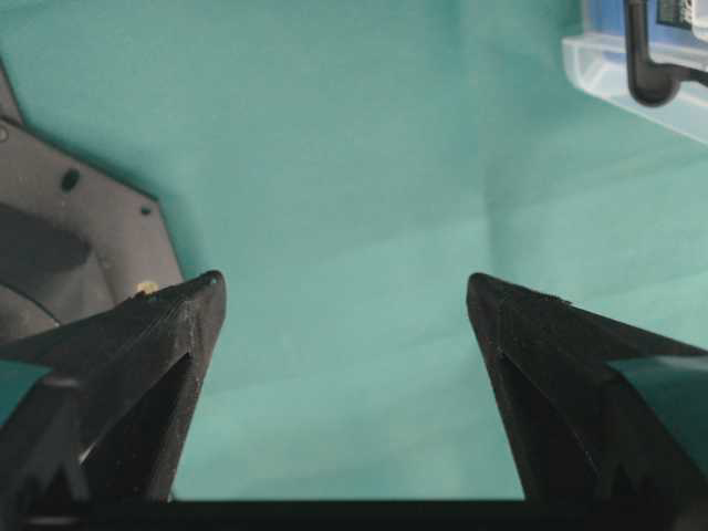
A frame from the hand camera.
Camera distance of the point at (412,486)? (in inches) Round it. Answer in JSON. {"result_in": 20}
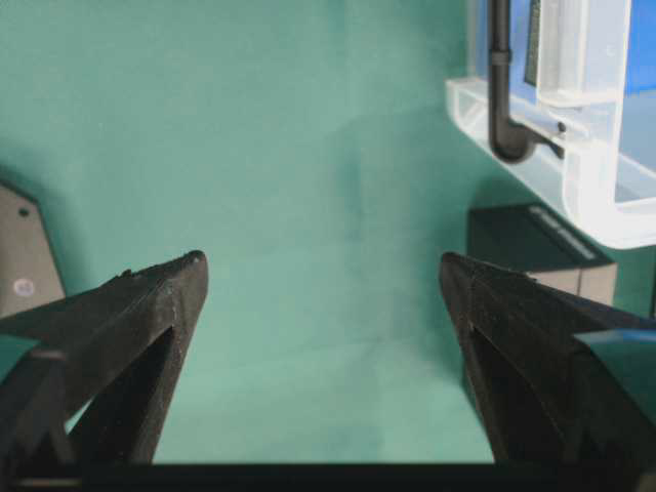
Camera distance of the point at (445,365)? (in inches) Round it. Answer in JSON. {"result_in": 18}
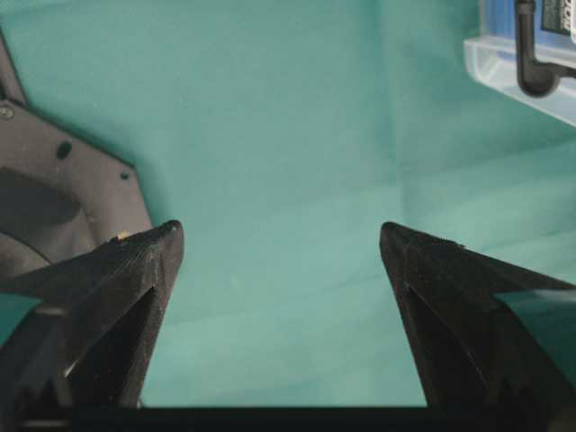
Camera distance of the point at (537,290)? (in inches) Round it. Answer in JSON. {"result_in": 4}
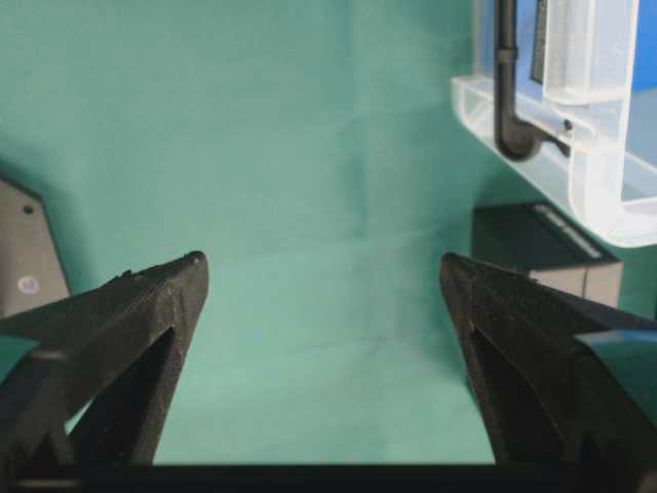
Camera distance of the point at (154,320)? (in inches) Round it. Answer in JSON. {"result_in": 5}
